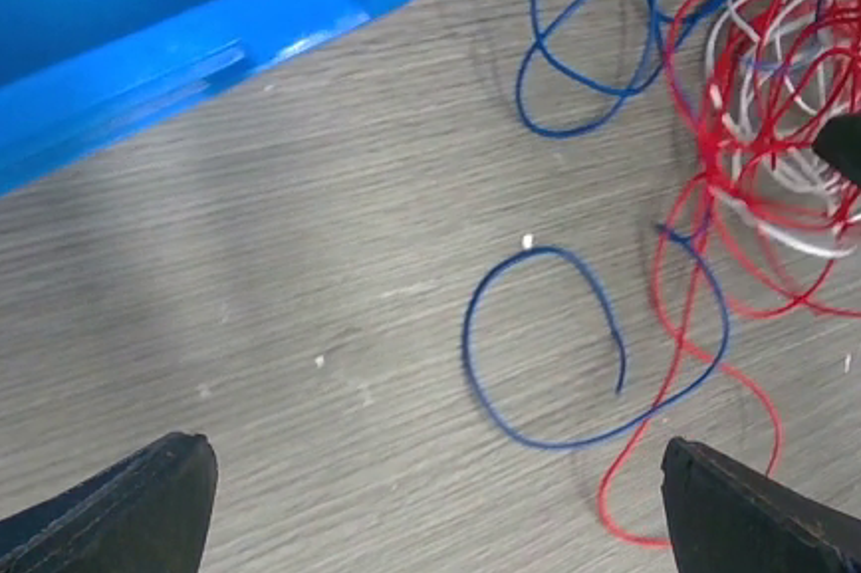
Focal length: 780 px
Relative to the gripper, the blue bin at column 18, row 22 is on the left.
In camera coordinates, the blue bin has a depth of 180 mm.
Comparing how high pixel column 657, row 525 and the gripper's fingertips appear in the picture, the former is lower.
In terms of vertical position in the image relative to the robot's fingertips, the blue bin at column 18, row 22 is further up.
